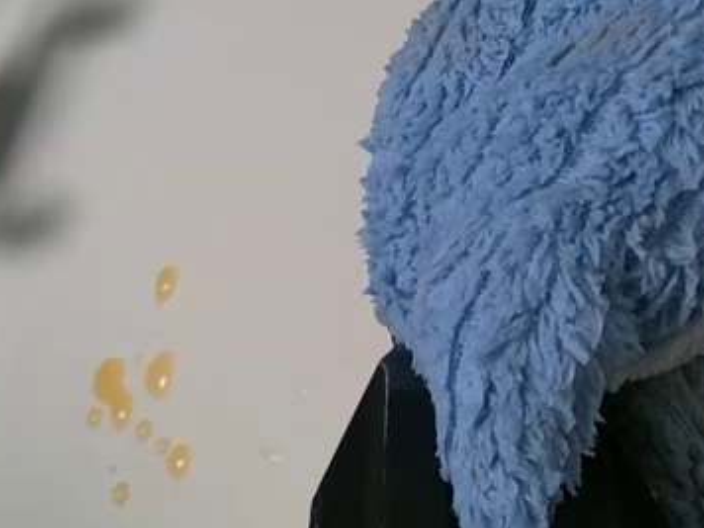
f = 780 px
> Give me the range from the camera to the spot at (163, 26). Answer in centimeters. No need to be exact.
27 centimeters
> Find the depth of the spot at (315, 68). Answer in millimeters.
193 millimeters
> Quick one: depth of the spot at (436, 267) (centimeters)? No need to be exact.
9 centimeters
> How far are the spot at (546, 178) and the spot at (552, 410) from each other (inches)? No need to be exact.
1 inch
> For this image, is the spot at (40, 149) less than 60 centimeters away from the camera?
Yes
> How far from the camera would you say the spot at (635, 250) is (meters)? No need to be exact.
0.08 meters
